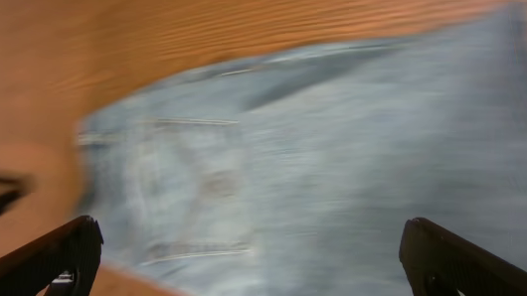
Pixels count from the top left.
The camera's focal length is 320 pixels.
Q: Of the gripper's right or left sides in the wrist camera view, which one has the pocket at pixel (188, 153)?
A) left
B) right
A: A
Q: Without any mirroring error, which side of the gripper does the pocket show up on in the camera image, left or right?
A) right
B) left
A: B
